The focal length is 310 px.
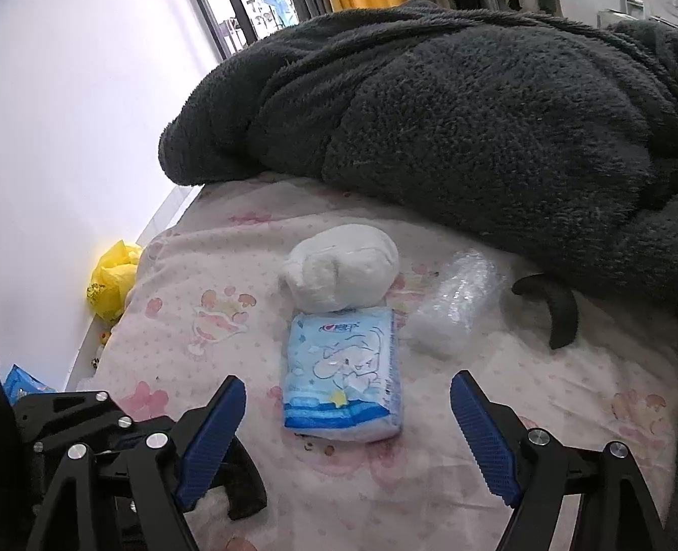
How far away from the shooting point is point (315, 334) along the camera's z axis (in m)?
0.165

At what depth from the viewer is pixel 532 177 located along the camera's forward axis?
5.59 inches

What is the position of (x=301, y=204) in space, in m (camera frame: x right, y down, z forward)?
(-0.035, -0.067, 0.289)

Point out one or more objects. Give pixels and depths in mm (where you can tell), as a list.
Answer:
- pink bedsheet (525, 391): 127 mm
- blue packet (23, 383)
- clear plastic wrap (454, 305)
- white crumpled wad (341, 267): 168 mm
- big dark grey fleece blanket (474, 119): 155 mm
- blue tissue pack (343, 375): 145 mm

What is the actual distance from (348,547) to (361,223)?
20.8 centimetres

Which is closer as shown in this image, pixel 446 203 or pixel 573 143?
pixel 573 143

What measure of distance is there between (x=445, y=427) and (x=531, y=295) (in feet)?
0.311

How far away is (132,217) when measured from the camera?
1.161 meters

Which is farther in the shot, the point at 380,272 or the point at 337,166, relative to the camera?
the point at 337,166

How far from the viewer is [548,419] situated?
0.113 metres

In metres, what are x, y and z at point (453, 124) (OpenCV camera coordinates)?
(0.068, -0.093, 0.164)

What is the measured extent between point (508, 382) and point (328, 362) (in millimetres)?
93

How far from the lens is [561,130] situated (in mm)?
129

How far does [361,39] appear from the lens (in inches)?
8.07

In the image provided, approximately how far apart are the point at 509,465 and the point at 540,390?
89 mm

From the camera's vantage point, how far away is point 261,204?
0.303 m

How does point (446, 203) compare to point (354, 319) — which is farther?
point (446, 203)

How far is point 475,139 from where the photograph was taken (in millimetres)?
157
